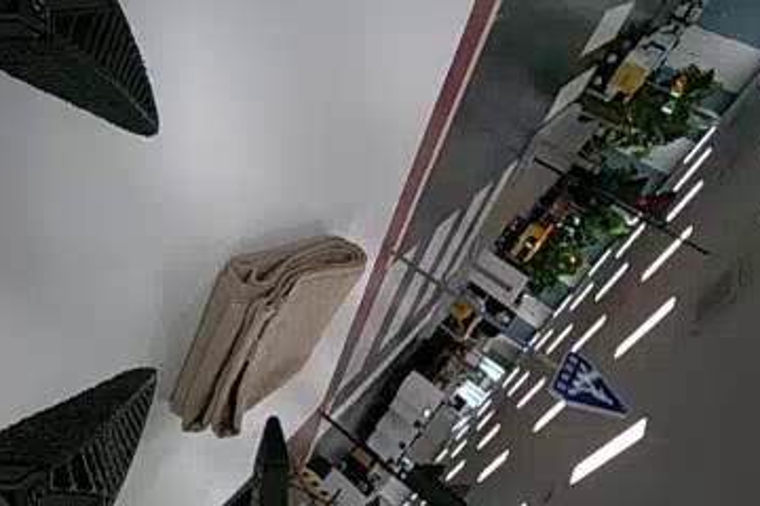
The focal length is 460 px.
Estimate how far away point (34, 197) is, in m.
0.21
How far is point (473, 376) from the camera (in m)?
8.07
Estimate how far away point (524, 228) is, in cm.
807.8
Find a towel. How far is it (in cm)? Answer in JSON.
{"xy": [262, 325], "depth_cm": 38.4}
